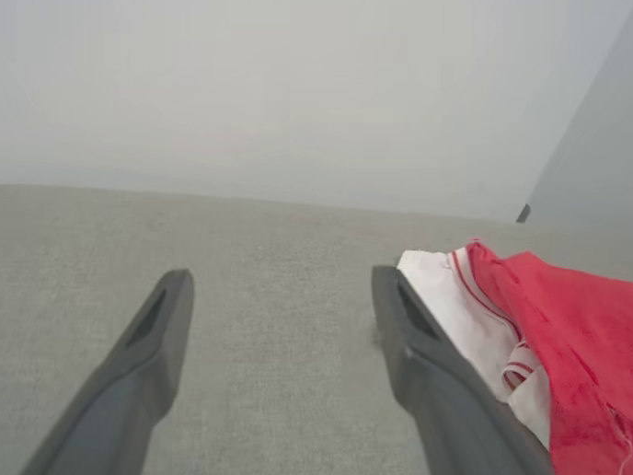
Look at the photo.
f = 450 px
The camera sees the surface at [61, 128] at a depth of 584 mm.
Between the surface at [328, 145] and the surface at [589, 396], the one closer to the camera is the surface at [589, 396].
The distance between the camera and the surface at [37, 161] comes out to 606 mm.
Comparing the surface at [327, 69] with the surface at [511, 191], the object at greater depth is the surface at [511, 191].
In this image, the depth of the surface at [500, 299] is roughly 362 mm.
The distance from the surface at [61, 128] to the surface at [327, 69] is 370 mm.
